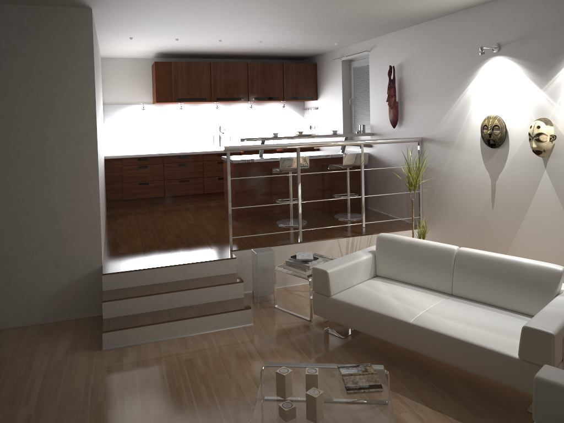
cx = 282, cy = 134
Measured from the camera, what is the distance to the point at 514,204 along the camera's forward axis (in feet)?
14.1

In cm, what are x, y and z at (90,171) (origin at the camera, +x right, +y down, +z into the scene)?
(-174, 34, 439)

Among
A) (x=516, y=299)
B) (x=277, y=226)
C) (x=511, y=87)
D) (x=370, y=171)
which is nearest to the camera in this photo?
(x=516, y=299)

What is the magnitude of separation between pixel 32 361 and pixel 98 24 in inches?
126

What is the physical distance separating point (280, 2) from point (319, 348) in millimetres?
2899

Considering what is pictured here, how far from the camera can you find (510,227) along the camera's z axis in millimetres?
4363

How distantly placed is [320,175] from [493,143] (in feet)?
8.33

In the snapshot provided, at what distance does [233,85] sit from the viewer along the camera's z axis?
25.7 feet

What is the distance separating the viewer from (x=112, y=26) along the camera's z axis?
5.19 metres

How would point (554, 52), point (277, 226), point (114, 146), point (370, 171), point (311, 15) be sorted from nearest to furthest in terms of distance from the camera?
point (554, 52), point (311, 15), point (277, 226), point (370, 171), point (114, 146)

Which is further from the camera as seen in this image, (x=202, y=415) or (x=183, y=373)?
(x=183, y=373)

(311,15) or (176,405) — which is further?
(311,15)

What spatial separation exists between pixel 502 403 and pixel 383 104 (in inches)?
156

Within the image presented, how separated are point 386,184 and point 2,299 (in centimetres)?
443

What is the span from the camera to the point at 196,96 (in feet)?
25.1

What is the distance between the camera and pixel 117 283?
4255 millimetres

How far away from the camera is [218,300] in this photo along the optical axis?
431 cm

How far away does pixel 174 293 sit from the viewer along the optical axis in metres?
4.18

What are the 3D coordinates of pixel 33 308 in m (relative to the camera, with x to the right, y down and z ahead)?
(-2.19, 1.54, 4.27)

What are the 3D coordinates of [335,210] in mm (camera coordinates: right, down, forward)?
(739, 1043, 6640)

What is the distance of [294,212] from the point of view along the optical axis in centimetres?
644

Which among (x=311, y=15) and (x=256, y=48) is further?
(x=256, y=48)

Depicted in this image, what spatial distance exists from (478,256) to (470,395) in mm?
957
